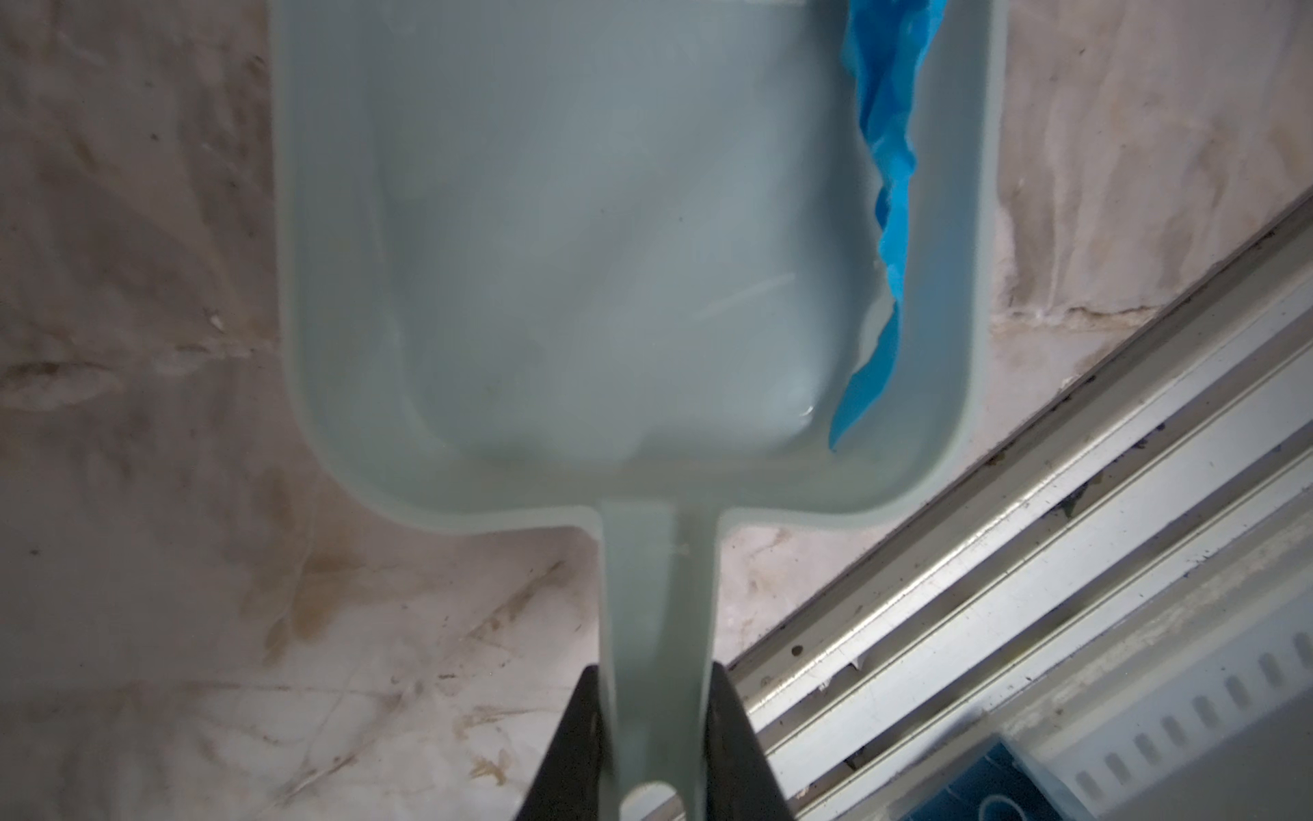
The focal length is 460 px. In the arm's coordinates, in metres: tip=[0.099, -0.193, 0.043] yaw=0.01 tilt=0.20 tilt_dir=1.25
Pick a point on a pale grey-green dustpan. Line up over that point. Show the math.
Pale grey-green dustpan: at (568, 235)
Spot straight below the gripper: (643, 701)
Gap right in the picture ~ -0.014 m
Gap up in the picture ~ 0.086 m
Picture right, in the arm's axes = (cos(yaw), sin(yaw)) = (cos(0.01), sin(0.01)) = (1.000, 0.010)
Picture up, in the arm's axes = (-sin(yaw), cos(yaw)) = (-0.010, 1.000)
Move = gap right * picture right + gap up * picture up = -0.014 * (1.000, 0.010) + 0.086 * (-0.010, 1.000) = (-0.015, 0.086) m
New position = tip + move = (0.099, -0.193) + (-0.015, 0.086) = (0.084, -0.107) m
Distance to move = sqrt((-0.015)**2 + 0.086**2) = 0.087 m
Lined up already (within 0.02 m)? 0.087 >= 0.02, so no
